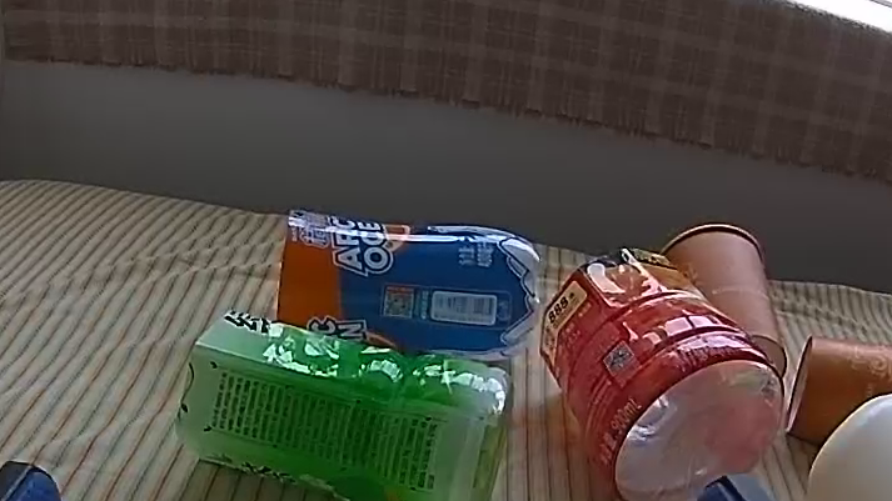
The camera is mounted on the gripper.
width of the green bottle ... 5.5 cm
the green bottle z-depth ... 25.7 cm
the green bottle long side ... 11.6 cm
